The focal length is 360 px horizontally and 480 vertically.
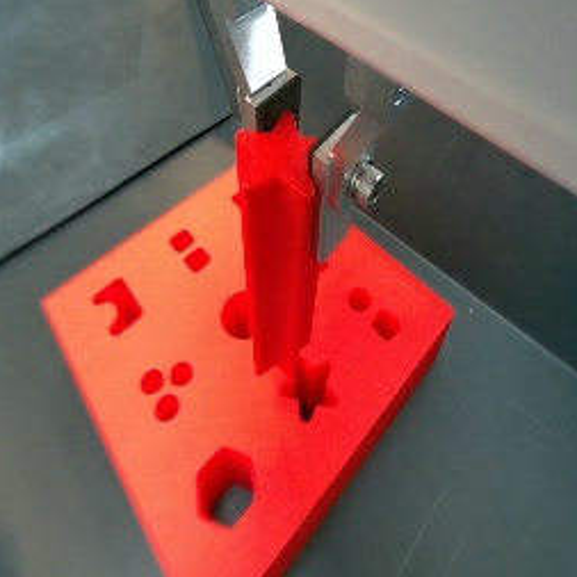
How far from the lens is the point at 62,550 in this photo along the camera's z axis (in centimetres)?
23.5

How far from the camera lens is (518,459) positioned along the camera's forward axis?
10.45 inches

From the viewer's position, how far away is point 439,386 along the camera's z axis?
295 mm

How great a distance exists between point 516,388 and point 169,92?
46.6cm

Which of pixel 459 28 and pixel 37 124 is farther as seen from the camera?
pixel 37 124

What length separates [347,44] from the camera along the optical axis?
76mm

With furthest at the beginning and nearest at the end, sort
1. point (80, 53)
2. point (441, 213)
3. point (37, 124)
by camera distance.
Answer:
point (80, 53), point (37, 124), point (441, 213)

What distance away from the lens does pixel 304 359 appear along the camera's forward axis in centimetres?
25.2

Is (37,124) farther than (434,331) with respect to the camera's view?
Yes

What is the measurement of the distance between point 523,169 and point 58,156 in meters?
0.46

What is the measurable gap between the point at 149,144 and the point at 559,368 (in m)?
0.47

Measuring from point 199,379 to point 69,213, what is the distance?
0.892ft

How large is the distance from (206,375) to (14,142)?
0.32 m

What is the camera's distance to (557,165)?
0.06 m

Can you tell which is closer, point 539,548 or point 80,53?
point 539,548

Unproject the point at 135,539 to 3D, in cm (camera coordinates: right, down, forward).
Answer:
(-10.4, 12.8, 23.8)

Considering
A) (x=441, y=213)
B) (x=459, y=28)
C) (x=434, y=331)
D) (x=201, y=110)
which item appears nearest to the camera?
(x=459, y=28)

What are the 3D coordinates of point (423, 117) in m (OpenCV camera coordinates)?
(0.117, -0.112, 0.309)

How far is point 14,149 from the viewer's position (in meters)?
0.38

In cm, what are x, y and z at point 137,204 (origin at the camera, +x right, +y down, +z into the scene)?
(-17.8, -7.5, 41.6)

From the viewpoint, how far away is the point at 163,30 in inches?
18.49

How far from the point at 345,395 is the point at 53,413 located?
0.772ft

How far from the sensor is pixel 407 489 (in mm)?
255
